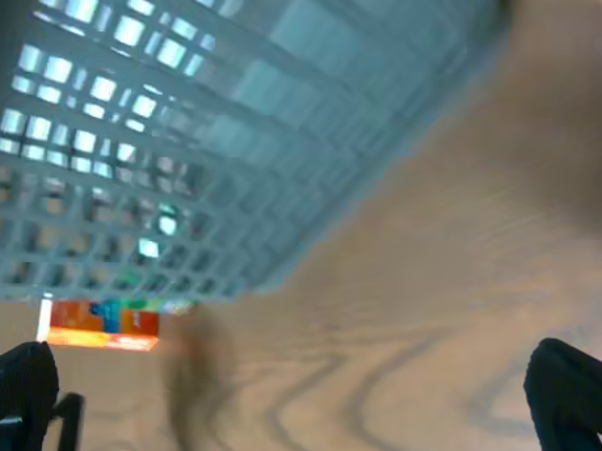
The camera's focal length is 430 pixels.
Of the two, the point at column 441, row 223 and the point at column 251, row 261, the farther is the point at column 251, row 261.
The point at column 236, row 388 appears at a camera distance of 42.9 cm.
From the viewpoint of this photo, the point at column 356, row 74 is 25.0 cm away.
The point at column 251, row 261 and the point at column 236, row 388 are 16.0 cm apart.
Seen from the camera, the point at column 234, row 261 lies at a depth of 33.6 cm.
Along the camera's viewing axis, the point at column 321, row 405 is 34.1 cm out.
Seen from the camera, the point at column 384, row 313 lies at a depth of 31.6 cm.
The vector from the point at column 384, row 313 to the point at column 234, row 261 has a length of 12.2 cm.
